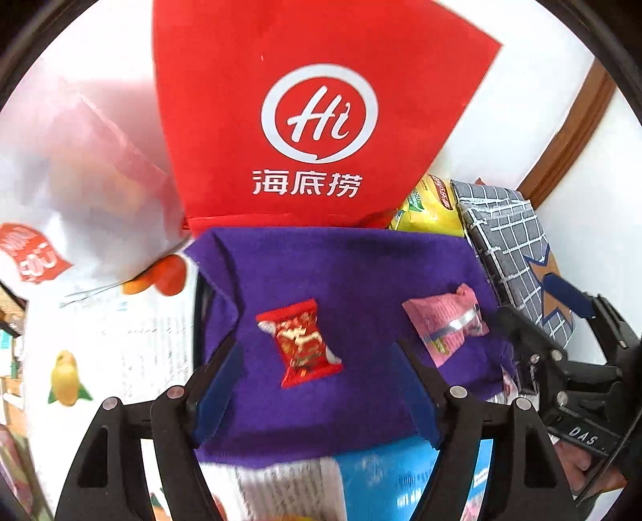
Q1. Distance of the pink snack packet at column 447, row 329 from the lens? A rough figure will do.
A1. about 22 centimetres

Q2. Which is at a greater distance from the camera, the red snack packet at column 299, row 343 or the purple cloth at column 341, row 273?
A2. the purple cloth

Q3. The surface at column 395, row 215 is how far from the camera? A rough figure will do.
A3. about 29 centimetres

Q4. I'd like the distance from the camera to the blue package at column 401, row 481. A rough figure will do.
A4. about 12 centimetres

